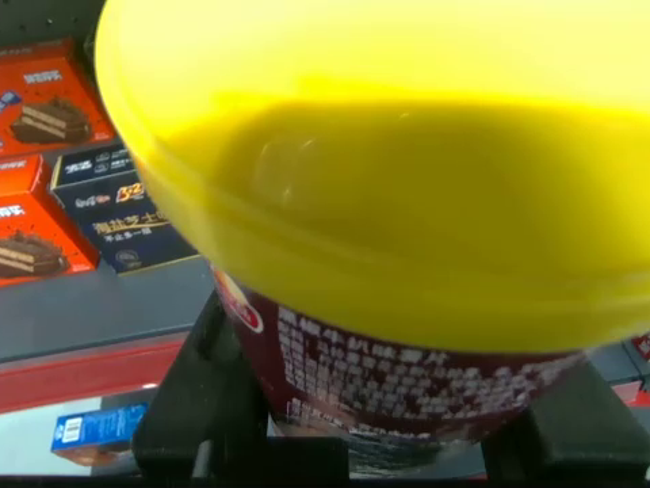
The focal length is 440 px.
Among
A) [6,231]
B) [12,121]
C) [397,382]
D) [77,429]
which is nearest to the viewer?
[397,382]

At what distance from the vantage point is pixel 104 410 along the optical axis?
64.2cm

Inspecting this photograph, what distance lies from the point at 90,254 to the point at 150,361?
4.24 inches

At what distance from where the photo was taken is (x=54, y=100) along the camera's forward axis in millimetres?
443

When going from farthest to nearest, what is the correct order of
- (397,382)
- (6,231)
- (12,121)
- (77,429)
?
(77,429) > (12,121) > (6,231) > (397,382)

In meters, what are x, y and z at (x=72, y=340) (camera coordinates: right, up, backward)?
(-0.201, -0.077, -0.352)

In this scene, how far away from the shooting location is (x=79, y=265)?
379 mm

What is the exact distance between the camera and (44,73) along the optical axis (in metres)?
0.422

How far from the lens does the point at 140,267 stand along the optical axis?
378 millimetres

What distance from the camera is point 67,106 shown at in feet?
1.473

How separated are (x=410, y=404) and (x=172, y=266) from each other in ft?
1.177

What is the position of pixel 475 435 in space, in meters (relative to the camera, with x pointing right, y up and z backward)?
(0.023, -0.030, -0.069)

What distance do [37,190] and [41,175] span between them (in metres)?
0.012

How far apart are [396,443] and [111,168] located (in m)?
0.298

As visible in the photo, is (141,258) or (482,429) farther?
(141,258)

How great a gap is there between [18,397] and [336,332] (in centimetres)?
41.2

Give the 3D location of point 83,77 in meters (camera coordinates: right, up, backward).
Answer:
(-0.237, 0.163, -0.437)

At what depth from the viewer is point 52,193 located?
0.330 m

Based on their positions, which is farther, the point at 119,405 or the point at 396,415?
the point at 119,405

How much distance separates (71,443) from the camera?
0.617 meters

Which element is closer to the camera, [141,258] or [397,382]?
[397,382]

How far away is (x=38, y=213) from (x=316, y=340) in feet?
1.141

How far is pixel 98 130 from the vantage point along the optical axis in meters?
0.476
